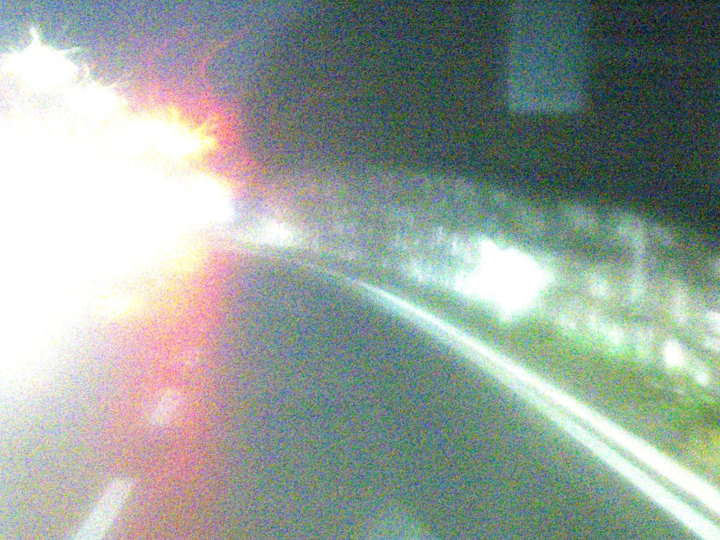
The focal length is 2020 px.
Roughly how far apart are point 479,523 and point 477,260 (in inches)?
610

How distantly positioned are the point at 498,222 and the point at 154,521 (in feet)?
51.6

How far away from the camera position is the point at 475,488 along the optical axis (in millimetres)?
10916

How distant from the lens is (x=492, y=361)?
20.6 metres

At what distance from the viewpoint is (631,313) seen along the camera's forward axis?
65.8 ft

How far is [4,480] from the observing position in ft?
37.1

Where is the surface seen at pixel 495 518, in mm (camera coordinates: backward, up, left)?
(-9905, -1212, -668)

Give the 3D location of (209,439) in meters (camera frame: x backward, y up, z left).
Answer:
(-13.80, -1.15, 1.02)

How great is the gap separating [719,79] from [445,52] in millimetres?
50677

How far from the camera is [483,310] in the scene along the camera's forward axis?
2801 centimetres

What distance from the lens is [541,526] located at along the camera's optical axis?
978 cm

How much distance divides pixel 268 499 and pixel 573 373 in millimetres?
7260

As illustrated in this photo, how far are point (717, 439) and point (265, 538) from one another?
352 cm

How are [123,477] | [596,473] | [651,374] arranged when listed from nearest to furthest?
[123,477]
[596,473]
[651,374]

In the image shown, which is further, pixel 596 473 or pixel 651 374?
pixel 651 374

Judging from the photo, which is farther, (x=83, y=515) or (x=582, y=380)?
(x=582, y=380)

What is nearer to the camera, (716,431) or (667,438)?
(716,431)

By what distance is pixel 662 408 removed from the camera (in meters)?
14.0

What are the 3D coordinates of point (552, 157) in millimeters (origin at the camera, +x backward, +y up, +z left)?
(-46274, 2567, -4419)

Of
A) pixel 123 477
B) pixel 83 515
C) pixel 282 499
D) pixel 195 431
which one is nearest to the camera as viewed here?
pixel 83 515

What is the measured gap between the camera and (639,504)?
10.5m

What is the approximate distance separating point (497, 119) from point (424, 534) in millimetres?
46072

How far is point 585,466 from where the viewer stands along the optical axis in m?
12.2
